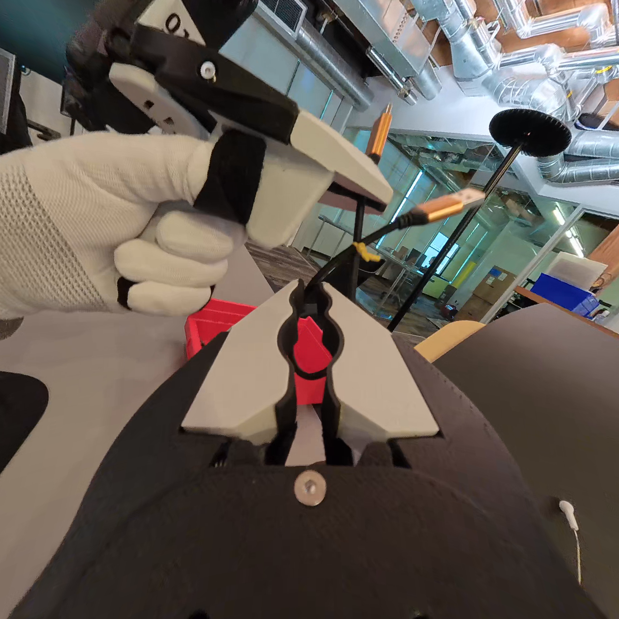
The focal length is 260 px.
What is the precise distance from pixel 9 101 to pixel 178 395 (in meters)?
1.81

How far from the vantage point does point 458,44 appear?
2.38m

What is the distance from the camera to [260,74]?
13.171 feet

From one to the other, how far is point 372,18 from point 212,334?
3.54 m

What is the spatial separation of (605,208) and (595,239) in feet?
4.26

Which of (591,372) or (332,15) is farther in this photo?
(332,15)

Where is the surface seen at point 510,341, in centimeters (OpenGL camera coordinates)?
(30.9, -5.0, -39.9)

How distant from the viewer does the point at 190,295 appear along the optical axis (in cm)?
14.6

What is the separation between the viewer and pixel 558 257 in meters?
1.24

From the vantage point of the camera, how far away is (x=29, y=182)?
105mm

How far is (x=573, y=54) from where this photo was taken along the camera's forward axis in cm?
200.9

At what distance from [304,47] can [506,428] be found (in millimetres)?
4815

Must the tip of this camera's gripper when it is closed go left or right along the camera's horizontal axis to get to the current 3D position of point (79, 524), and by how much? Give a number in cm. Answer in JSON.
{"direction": "left", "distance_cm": 4.2}

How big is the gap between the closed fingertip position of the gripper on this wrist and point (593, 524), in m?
0.36

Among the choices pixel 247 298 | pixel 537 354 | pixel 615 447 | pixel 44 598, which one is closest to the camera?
pixel 44 598

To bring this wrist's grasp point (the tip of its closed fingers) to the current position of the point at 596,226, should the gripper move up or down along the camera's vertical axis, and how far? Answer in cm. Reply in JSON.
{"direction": "up", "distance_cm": 114.9}

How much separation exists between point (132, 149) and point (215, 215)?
4.0 cm

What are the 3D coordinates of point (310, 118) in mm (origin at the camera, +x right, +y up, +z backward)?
(0, 80, -108)

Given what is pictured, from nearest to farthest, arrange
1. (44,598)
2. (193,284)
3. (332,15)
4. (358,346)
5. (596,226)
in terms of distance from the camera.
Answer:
1. (44,598)
2. (358,346)
3. (193,284)
4. (332,15)
5. (596,226)

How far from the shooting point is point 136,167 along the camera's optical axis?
0.359 feet

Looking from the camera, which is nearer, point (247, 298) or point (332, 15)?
point (247, 298)

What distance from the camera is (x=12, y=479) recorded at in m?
0.26

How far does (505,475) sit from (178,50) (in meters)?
0.17

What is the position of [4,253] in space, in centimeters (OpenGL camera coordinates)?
(-13.4, 2.5, -11.4)

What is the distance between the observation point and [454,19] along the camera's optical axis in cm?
221.0

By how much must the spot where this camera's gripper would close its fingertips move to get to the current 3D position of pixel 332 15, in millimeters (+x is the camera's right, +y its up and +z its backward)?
(295, 3750, -3178)

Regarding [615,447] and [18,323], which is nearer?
[18,323]
